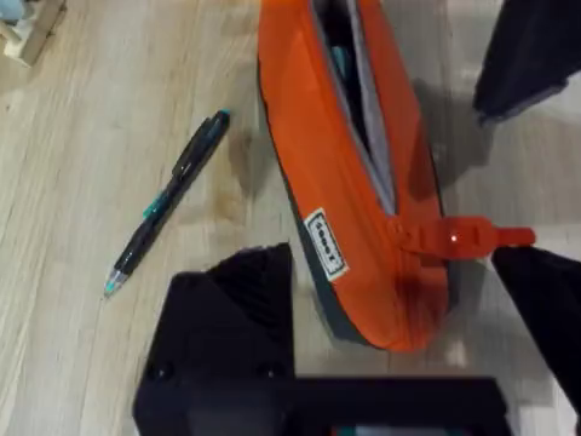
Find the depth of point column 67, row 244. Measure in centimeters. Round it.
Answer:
Along the camera's viewing axis, point column 67, row 244 is 30 cm out.
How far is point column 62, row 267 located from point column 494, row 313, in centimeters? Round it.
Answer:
The 3D distance between point column 62, row 267 and point column 494, row 313 comes to 28 cm.
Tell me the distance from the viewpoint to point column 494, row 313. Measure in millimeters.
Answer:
The camera sees point column 494, row 313 at a depth of 258 mm.
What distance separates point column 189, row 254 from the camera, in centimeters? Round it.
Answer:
From where the picture was taken, point column 189, row 254 is about 29 cm away.
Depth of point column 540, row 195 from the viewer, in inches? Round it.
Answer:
The z-distance from the camera to point column 540, row 195 is 11 in.
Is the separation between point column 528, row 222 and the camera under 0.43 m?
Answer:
yes
